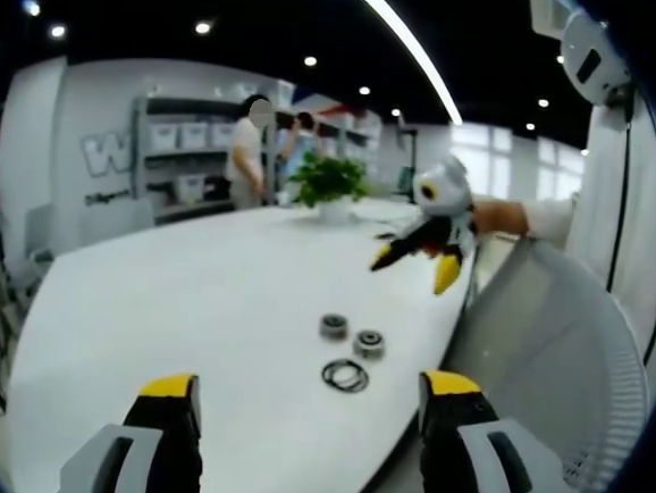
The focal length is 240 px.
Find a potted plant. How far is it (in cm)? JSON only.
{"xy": [330, 183], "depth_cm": 92.0}
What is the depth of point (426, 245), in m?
0.33
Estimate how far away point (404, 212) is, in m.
1.42
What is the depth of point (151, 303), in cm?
38.4
